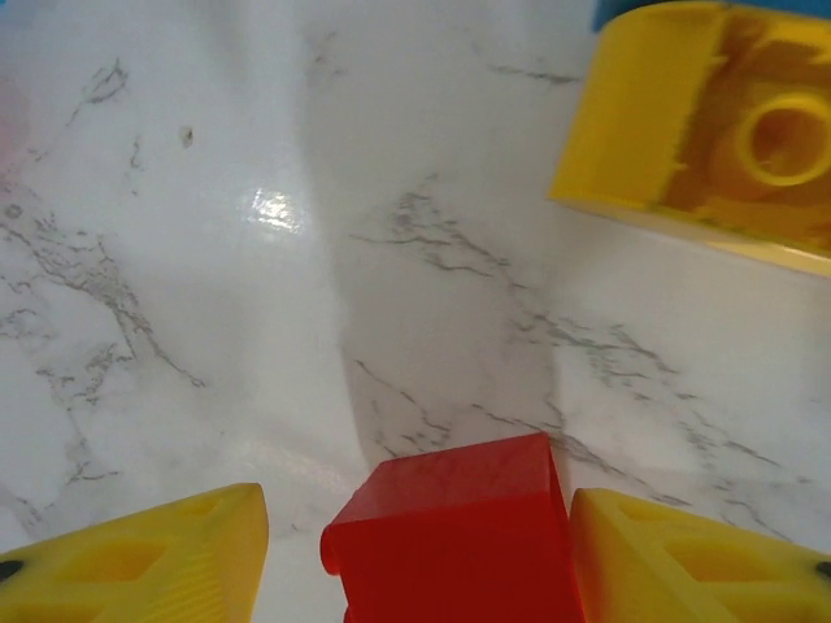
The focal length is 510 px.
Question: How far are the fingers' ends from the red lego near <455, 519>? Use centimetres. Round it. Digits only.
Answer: 1

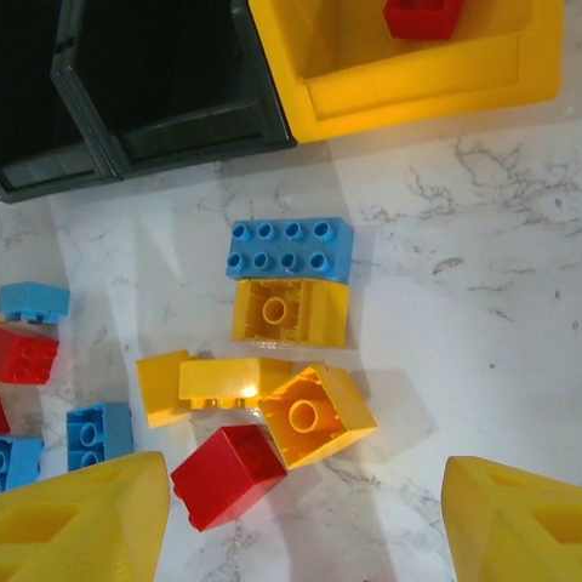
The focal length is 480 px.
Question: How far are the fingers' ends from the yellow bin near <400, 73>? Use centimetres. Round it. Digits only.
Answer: 18

